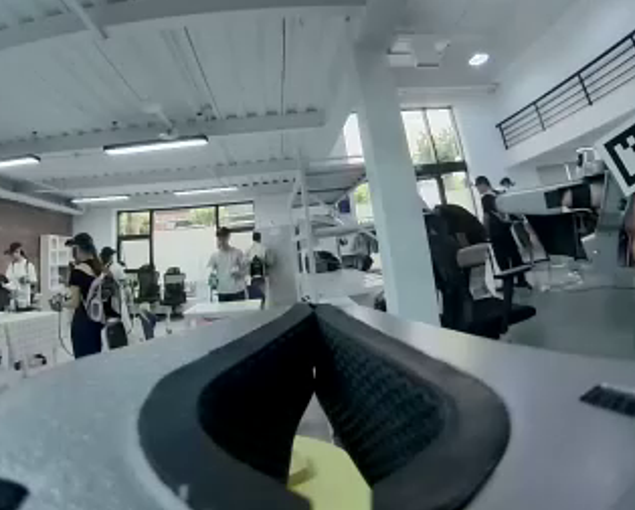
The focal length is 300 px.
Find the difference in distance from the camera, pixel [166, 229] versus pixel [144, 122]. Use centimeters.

~253 centimetres

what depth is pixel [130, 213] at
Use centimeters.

~536 centimetres

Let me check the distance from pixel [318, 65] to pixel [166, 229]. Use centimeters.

~452 centimetres

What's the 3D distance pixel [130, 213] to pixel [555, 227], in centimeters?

~639 centimetres

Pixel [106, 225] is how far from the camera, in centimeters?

~512 centimetres

